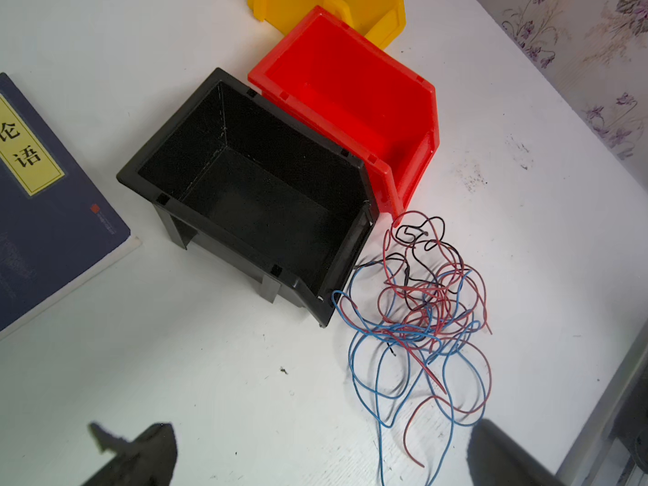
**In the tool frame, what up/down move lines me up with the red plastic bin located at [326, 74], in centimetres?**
You'd move 10.7 cm up.

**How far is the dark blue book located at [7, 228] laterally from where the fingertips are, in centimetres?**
Maybe 24.6 cm left.

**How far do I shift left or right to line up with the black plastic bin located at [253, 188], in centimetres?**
6.9 cm left, roughly.

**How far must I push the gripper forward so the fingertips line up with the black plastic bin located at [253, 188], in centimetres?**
The black plastic bin located at [253, 188]: 24.2 cm.

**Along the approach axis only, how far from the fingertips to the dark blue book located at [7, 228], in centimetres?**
That'd be 16.2 cm.

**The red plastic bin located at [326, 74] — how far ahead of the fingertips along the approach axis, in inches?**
I'd say 12.9 in.

